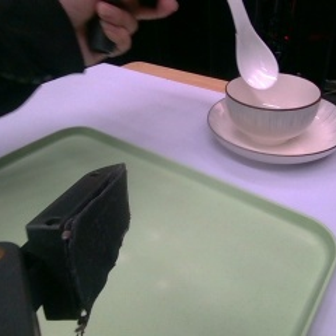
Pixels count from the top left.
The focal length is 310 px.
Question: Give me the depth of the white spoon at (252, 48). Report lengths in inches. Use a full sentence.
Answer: The distance from the camera to the white spoon at (252, 48) is 12.7 inches.

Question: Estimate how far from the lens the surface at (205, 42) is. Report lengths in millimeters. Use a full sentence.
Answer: From where the picture was taken, the surface at (205, 42) is about 2065 millimeters away.

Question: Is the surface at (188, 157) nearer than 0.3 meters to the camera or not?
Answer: no

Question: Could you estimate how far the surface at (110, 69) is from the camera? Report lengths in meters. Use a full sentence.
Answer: In camera coordinates, the surface at (110, 69) has a depth of 0.693 meters.

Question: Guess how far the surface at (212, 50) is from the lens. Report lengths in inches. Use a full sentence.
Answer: Looking through the camera, the surface at (212, 50) is about 80.8 inches away.

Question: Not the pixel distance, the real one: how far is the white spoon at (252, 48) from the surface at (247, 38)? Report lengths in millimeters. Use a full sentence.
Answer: A string stretched from the white spoon at (252, 48) to the surface at (247, 38) would measure 12 millimeters.

